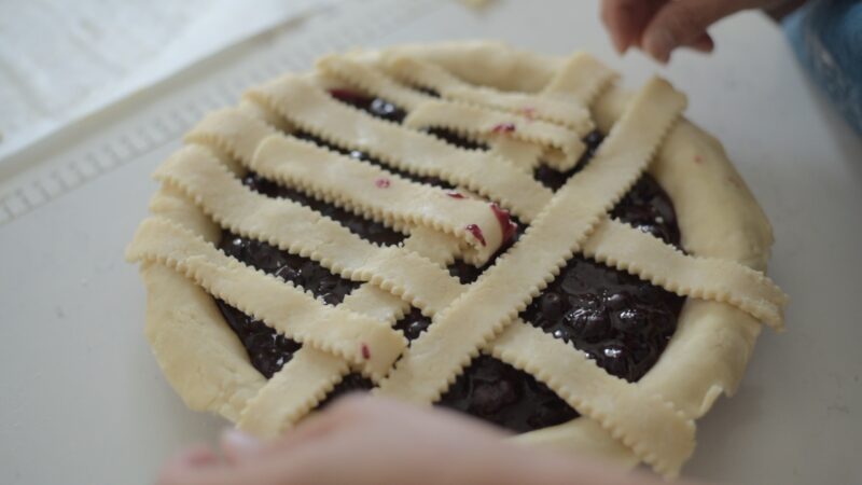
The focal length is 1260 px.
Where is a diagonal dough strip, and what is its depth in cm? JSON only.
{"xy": [534, 251], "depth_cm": 51.8}
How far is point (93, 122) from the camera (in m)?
0.643
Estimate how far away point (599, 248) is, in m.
0.521
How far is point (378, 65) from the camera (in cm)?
60.4
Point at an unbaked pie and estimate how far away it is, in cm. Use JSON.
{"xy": [457, 248], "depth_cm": 51.6}
